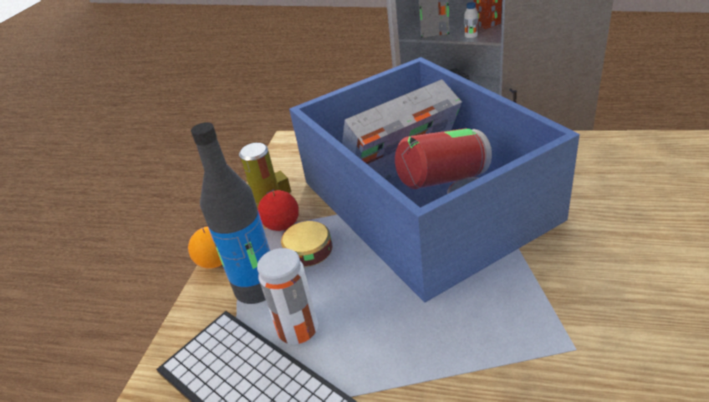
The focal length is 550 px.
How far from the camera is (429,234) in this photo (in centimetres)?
75.7

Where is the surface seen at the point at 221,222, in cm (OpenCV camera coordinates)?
(-18.5, 3.0, 76.9)

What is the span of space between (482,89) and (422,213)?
354 mm

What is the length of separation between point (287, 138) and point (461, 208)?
608 mm

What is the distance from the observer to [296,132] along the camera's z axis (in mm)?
1034

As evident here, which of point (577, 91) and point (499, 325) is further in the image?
point (577, 91)

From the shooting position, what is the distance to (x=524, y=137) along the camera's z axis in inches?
36.21

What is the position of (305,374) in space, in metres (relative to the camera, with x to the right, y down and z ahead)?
(-0.066, 0.233, 0.740)

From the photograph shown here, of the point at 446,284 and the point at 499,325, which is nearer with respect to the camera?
the point at 499,325

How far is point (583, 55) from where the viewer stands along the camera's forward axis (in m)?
1.692

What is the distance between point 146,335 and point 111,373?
172mm

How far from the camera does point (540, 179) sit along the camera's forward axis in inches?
32.74

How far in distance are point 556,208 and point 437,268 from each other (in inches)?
9.50

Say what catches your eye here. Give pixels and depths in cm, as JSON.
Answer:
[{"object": "can", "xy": [308, 242], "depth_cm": 91.9}, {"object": "box", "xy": [400, 122], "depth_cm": 95.6}, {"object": "jar", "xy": [288, 296], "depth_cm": 73.2}]

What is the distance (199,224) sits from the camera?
245.1 cm

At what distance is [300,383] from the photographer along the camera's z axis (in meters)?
0.733

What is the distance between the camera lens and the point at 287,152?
48.02 inches
